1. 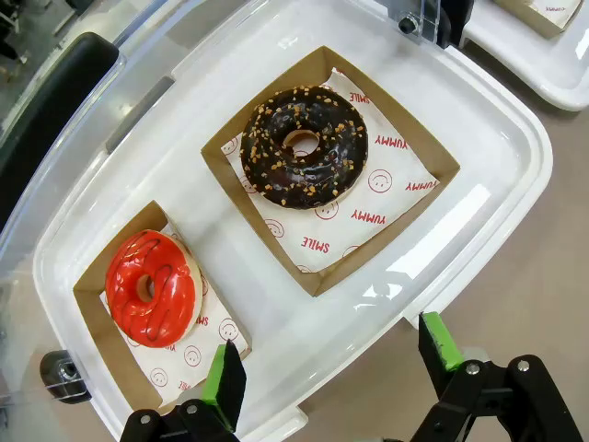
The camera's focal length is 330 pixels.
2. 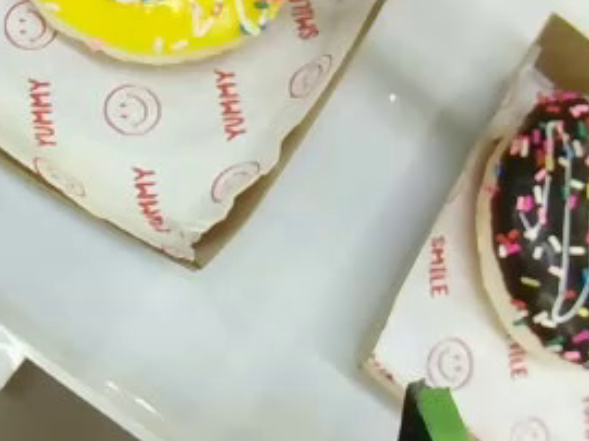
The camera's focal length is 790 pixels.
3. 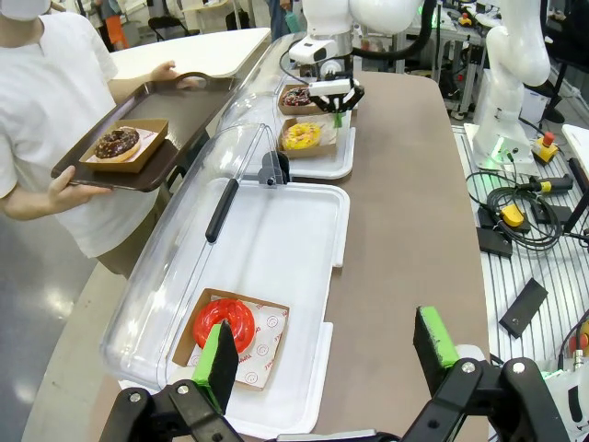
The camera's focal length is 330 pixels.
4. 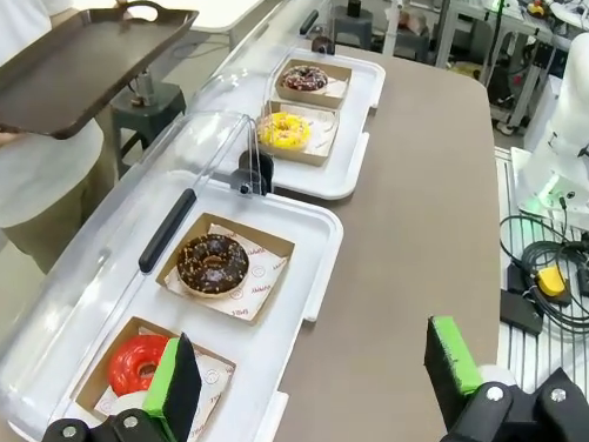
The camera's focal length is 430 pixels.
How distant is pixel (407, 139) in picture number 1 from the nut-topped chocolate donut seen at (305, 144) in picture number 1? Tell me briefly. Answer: Roughly 77 millimetres.
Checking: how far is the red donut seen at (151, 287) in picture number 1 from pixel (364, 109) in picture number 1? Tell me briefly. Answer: Roughly 222 millimetres.
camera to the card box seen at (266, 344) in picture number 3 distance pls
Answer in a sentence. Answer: I'd estimate 465 millimetres.
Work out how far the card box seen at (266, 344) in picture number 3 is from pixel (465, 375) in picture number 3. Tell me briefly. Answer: 413 millimetres or so.
